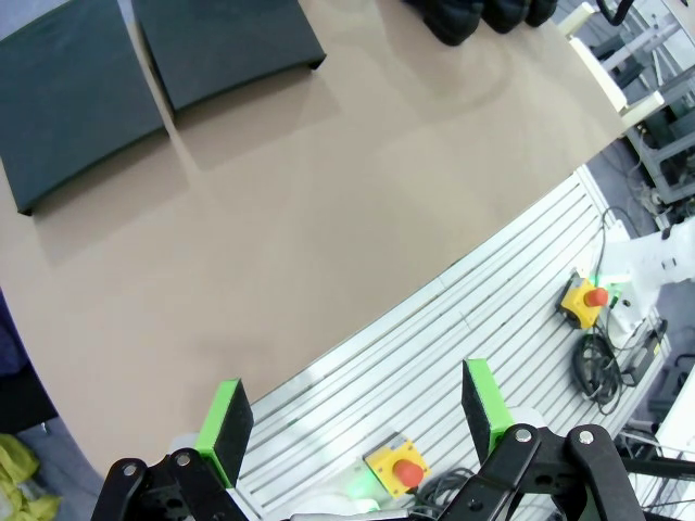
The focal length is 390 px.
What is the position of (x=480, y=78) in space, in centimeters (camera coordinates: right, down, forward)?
(23.3, -34.0, 62.5)

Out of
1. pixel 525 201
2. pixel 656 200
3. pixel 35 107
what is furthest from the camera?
pixel 656 200

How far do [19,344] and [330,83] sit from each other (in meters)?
0.930

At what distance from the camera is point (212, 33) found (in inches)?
16.66

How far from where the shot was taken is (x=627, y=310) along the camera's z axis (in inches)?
28.87

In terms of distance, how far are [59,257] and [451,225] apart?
1.771 ft

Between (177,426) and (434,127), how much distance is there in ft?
1.818

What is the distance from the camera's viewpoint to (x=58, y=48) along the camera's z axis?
341 millimetres

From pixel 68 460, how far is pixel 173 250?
4.094 feet

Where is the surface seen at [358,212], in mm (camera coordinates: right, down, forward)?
(10, -73, 518)

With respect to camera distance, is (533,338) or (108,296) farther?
(533,338)

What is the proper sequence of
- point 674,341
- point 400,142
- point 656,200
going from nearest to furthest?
point 400,142 < point 674,341 < point 656,200

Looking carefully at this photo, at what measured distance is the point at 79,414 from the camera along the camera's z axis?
0.379m

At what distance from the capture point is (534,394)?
2.278ft

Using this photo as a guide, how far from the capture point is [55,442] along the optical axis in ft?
3.428

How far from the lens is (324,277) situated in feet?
1.611

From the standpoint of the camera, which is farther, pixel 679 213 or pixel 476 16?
pixel 679 213

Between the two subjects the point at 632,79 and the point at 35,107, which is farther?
the point at 632,79

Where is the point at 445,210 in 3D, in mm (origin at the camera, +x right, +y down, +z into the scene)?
(137, -83, 554)

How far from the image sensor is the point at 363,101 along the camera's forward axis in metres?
0.552

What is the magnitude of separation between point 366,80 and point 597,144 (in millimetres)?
512

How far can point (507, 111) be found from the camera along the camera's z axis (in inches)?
24.66

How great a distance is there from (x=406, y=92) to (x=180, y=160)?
35.5 cm
